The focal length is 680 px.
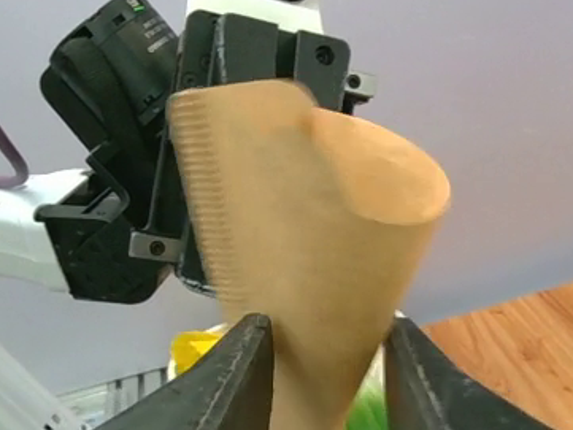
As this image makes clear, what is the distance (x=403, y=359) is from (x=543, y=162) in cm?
82.9

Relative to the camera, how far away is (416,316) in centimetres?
94.6

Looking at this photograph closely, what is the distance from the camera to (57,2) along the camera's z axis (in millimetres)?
694

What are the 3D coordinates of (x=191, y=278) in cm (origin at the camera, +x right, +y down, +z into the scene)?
(-3.5, 2.4, 26.0)

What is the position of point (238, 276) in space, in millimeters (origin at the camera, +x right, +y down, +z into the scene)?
(-10, 13, 145)

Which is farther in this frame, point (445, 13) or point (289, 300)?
point (445, 13)

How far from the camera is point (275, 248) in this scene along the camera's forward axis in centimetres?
13.3

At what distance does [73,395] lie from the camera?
35.52 inches

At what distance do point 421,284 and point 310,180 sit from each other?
826 mm

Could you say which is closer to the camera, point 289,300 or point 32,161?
point 289,300

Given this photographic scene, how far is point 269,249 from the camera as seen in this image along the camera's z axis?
13.5cm

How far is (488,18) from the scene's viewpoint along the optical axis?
777 mm

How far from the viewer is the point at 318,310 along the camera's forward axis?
133 millimetres

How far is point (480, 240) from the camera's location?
90.9 cm

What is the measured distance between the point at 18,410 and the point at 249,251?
1.531 ft

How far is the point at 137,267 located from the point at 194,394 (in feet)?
0.908

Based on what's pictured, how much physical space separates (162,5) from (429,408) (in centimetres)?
68.2

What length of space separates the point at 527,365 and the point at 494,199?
0.734 ft

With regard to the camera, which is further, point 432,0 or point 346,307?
point 432,0

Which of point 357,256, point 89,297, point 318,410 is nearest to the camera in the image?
point 357,256

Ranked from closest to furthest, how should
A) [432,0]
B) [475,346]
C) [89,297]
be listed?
[89,297], [432,0], [475,346]

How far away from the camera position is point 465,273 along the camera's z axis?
929mm

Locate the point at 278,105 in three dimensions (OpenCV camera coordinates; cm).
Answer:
(-0.1, -2.0, 12.7)
